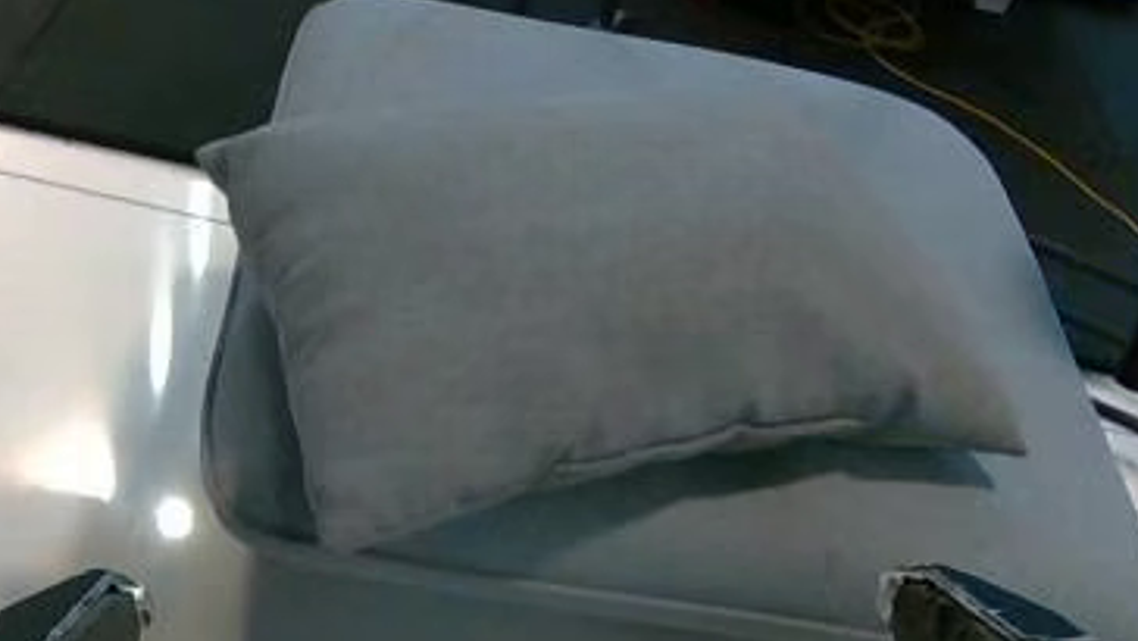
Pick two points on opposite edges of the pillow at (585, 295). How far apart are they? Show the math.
True size ≈ 33.5 cm
Edge pixels: (281, 340), (921, 246)
Apparent size = √((921 - 281)² + (340 - 246)²) = 647 px
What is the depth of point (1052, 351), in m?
0.796
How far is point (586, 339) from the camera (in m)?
0.592
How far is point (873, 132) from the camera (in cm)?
93.6
